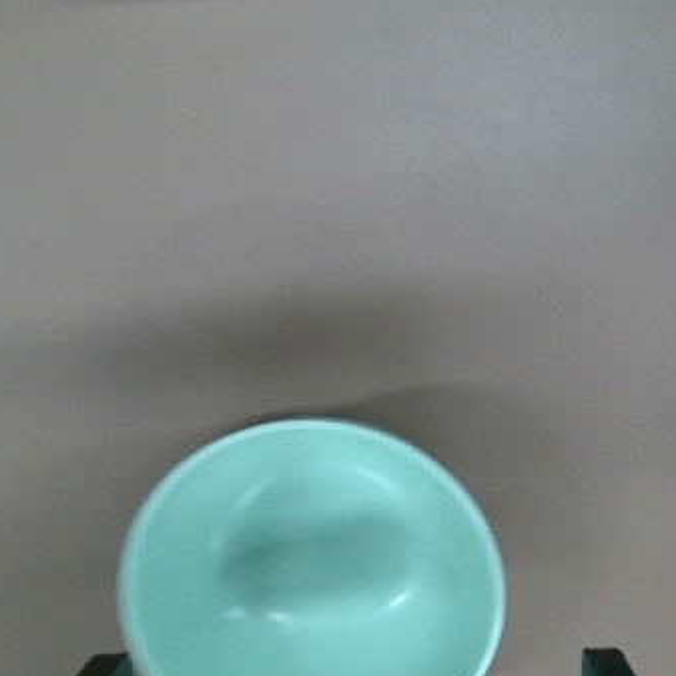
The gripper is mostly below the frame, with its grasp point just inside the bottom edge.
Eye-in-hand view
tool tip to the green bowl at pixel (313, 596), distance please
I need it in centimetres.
16.6 cm
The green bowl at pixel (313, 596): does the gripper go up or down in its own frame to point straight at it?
down
